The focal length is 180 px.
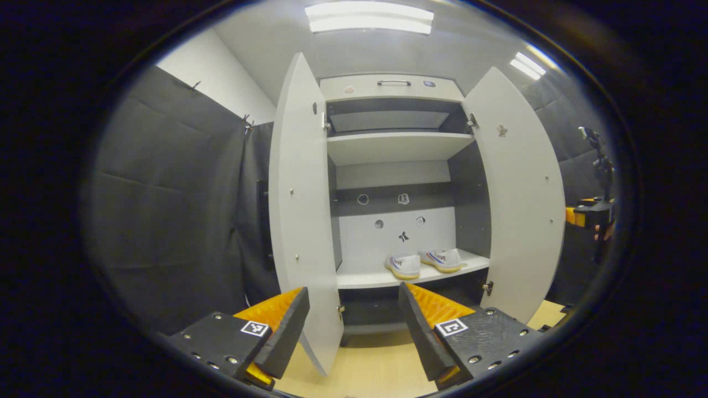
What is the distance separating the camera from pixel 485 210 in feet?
1.536

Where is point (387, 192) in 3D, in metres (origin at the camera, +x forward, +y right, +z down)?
(0.749, 0.146, -0.042)

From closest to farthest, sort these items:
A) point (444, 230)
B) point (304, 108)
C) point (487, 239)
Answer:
point (304, 108), point (487, 239), point (444, 230)

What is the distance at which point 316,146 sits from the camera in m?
0.387

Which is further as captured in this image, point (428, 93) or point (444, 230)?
point (444, 230)

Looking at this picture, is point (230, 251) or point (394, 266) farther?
point (230, 251)

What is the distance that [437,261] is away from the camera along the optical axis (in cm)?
45.9

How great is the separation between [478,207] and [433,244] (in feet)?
0.938

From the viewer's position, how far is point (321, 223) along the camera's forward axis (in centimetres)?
38.4

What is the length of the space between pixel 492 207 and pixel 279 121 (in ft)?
1.960

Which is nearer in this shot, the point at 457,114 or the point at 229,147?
the point at 457,114

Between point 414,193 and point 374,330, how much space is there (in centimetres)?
65.7

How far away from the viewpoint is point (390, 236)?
2.402 feet

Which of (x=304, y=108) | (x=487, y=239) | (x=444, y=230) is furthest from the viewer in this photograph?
(x=444, y=230)

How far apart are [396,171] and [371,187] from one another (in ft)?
0.447

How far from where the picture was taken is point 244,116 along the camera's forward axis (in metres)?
1.079

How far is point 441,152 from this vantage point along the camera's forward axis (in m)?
0.620

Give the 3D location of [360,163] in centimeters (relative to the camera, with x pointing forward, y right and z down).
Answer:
(77.1, 3.3, -18.9)

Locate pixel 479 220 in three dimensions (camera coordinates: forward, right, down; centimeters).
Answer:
(51.2, 44.7, 7.7)

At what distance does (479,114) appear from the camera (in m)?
0.385

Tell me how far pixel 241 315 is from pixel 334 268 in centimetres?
41.6

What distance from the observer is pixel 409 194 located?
738 mm

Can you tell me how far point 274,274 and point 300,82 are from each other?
42.09 inches
